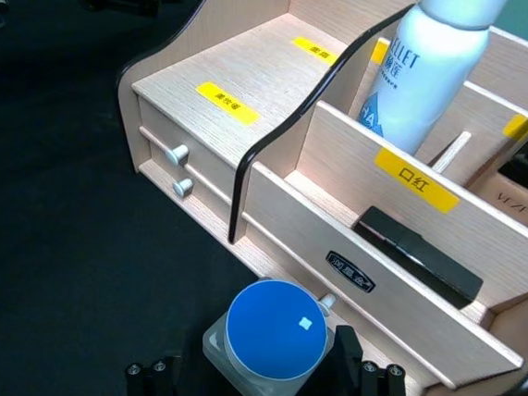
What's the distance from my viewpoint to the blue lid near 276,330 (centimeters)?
18.9 cm.
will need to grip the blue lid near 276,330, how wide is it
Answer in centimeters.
5.2 cm.
